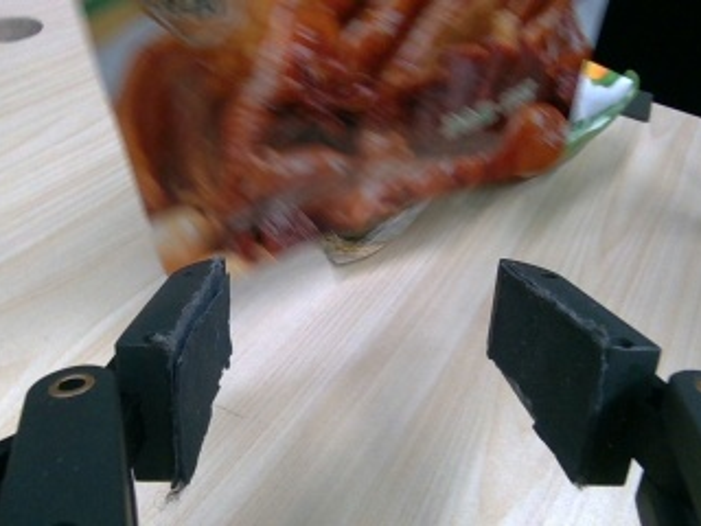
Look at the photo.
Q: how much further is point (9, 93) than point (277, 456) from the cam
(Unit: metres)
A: 0.130m
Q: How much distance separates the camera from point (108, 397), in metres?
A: 0.060m
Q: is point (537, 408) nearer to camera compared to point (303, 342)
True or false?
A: true
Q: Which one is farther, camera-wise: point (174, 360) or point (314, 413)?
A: point (314, 413)
